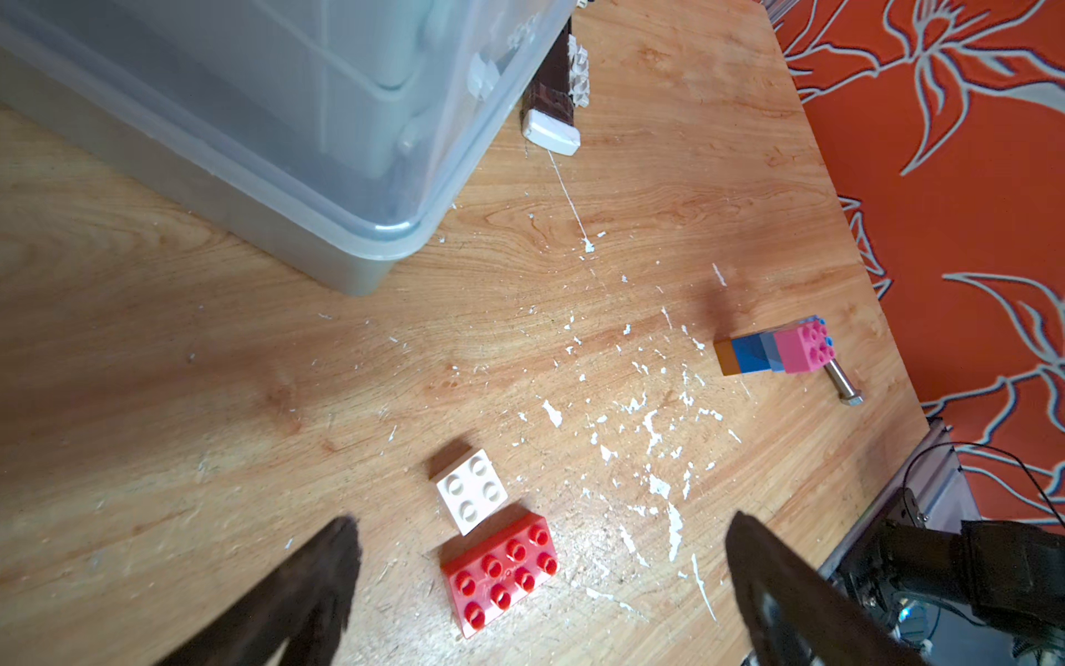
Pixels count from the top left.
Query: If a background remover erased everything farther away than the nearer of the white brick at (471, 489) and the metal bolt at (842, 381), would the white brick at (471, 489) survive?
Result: yes
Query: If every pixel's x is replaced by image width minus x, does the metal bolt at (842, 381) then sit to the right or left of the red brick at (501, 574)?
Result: left
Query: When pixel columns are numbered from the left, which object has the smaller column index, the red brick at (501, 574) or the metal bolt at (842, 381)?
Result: the red brick
